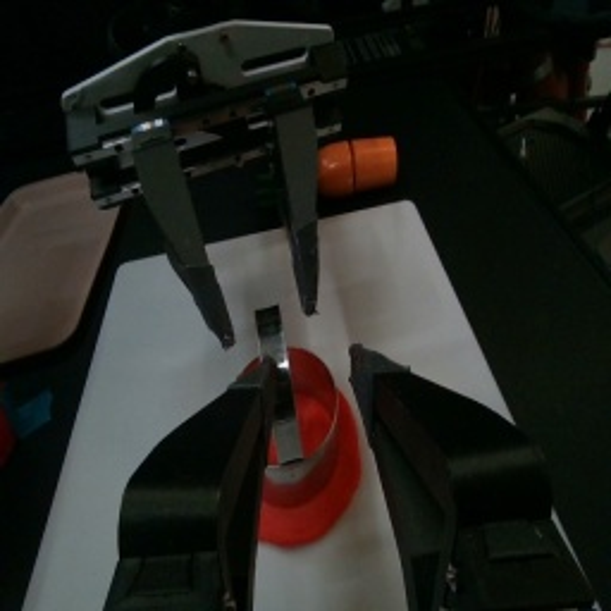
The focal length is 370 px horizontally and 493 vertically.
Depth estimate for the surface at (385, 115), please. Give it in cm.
Close to 43.4 centimeters.

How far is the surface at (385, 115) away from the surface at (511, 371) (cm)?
Somewhere around 29.0 centimeters.

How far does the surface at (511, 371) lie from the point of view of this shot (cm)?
Depth: 22.3 centimeters.

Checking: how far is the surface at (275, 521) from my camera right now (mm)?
About 182 millimeters from the camera.

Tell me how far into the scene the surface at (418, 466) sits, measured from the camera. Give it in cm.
It's roughly 8.7 centimeters from the lens.

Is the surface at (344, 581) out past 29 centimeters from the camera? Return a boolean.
false

